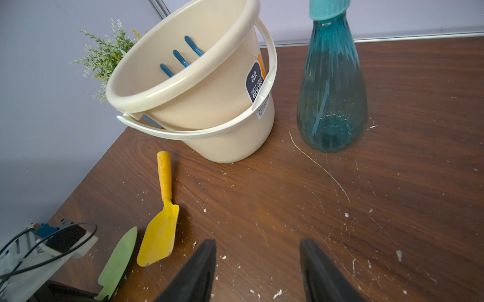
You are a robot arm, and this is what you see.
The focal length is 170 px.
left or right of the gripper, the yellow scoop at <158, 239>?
Left.
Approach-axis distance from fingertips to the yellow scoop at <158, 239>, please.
130 millimeters.
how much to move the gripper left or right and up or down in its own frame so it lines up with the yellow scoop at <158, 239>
156 millimeters to the left / 164 millimeters down.
